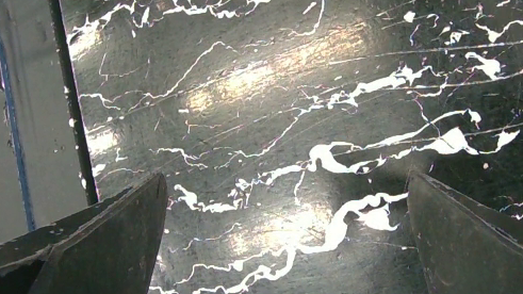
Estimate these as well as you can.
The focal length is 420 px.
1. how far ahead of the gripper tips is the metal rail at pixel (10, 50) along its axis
0.20 meters.
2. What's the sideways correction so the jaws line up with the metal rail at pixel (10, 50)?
0.24 meters to the left.
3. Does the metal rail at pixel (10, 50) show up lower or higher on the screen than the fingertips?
Higher.
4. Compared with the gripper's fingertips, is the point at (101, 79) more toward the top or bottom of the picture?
Top.
